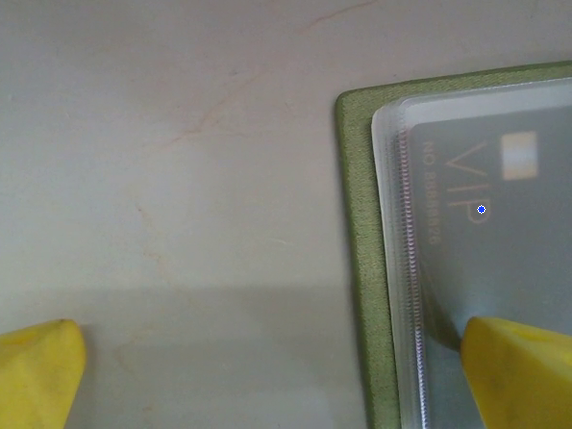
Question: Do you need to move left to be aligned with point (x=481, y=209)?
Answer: No

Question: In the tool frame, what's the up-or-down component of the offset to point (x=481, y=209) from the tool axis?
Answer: In the wrist camera image, the vertical offset of point (x=481, y=209) from the gripper's pointing line is 28 mm up.

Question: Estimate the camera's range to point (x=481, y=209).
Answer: The distance from the camera to point (x=481, y=209) is 95 mm.

